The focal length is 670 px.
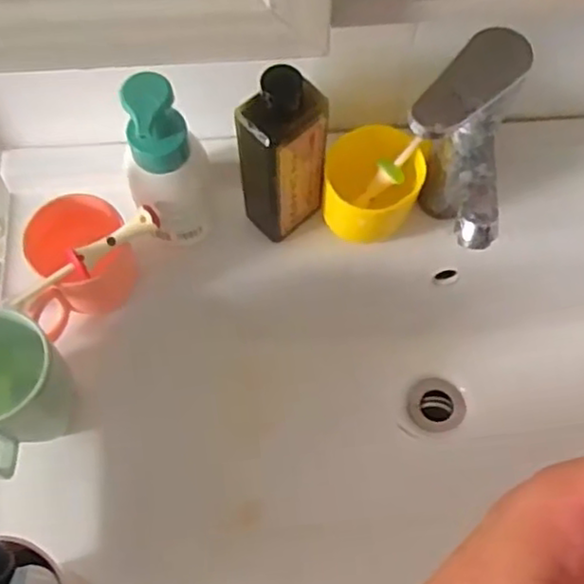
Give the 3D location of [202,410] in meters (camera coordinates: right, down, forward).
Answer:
(-0.086, 0.115, 0.640)

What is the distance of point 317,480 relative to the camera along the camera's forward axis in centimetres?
69.3

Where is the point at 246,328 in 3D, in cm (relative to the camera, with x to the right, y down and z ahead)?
(-4.6, 3.9, 67.5)

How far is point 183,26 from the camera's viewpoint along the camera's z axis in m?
0.39

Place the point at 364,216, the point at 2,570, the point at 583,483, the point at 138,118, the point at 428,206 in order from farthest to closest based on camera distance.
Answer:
the point at 428,206
the point at 364,216
the point at 138,118
the point at 2,570
the point at 583,483

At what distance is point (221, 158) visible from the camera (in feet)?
1.88

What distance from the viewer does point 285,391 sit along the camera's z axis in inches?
27.32

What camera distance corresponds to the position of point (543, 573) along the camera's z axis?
16.4 centimetres

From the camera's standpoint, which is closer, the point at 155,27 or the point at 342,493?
the point at 155,27

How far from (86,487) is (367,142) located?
1.213 ft

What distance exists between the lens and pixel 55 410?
20.62 inches

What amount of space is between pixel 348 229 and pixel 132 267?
19.2cm

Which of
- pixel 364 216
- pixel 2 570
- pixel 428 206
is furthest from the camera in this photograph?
pixel 428 206

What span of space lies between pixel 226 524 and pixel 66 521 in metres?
0.15

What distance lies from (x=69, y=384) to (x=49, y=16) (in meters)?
0.28

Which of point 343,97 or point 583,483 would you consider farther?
point 343,97

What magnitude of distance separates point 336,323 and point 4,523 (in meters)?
0.36

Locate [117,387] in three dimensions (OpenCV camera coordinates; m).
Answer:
(-0.151, 0.084, 0.575)

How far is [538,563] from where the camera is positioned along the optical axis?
16.5 centimetres

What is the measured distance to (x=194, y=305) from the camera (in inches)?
25.38

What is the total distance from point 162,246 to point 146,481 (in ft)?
0.69

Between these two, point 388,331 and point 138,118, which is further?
point 388,331

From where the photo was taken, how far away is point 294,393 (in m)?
0.70
